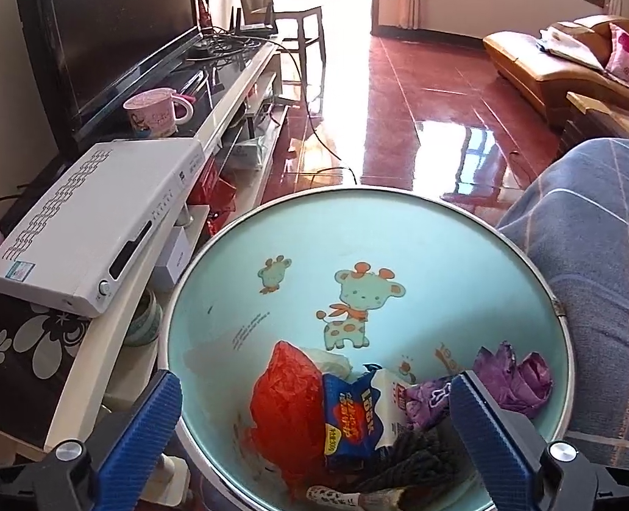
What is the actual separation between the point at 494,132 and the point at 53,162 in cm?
186.2

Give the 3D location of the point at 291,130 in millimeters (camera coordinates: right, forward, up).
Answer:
(-103, 1642, 566)

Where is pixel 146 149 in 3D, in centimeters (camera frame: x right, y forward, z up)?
(-26.8, 54.6, 17.3)

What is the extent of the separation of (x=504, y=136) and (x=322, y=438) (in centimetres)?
187.0

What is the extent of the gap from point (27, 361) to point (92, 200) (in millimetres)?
237

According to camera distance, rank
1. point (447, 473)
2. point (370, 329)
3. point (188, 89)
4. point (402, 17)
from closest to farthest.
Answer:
point (447, 473)
point (370, 329)
point (188, 89)
point (402, 17)

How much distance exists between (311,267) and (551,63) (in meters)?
2.119

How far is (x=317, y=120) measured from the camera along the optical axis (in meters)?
1.712

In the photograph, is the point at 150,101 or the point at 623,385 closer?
the point at 623,385

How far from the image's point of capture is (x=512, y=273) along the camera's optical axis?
0.702 feet

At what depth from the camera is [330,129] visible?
1.649 meters

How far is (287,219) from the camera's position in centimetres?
25.5

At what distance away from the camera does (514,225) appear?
0.856ft

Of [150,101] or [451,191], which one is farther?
[451,191]

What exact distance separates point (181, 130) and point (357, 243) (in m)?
0.566

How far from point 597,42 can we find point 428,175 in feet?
6.202

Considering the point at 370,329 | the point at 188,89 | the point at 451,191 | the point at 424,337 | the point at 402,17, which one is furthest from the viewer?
the point at 402,17

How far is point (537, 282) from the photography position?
198 millimetres

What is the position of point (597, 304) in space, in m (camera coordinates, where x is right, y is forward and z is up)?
(0.161, 0.169, -0.025)

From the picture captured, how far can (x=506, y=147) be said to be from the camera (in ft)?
5.230

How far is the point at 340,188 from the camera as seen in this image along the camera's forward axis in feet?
0.823

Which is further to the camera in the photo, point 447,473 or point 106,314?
point 106,314

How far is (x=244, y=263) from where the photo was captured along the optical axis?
24.8cm
